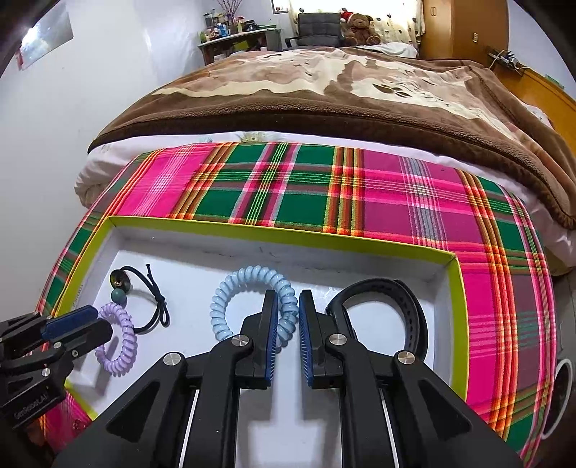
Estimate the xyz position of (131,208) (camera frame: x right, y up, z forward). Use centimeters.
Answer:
(-17.7, 3.8, 20.8)

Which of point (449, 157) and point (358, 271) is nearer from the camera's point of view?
point (358, 271)

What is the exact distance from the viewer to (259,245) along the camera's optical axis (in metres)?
0.135

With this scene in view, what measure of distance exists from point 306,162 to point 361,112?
0.186 m

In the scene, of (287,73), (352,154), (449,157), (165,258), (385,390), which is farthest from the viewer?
(287,73)

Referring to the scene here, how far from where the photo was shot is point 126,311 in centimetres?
13.4

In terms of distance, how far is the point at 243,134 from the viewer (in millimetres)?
349

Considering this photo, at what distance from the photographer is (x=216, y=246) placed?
5.71 inches

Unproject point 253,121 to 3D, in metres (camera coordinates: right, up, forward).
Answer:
(-0.056, 0.206, 0.339)

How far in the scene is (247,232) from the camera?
131mm

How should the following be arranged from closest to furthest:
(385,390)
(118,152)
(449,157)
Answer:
(385,390)
(449,157)
(118,152)

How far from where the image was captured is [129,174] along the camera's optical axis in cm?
25.4

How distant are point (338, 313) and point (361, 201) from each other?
0.101m

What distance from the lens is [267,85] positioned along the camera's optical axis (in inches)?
21.37

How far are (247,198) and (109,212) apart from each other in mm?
191

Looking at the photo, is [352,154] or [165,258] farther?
[352,154]

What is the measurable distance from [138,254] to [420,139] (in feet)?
1.282

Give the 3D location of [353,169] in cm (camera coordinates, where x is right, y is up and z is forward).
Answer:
(6.3, 6.8, 19.3)

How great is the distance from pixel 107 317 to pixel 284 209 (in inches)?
6.78

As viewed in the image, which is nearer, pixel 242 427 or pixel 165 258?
pixel 242 427

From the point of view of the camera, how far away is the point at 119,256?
16.9 cm

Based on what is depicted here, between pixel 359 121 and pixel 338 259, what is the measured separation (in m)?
0.269

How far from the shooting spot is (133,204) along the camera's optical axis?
8.35 inches
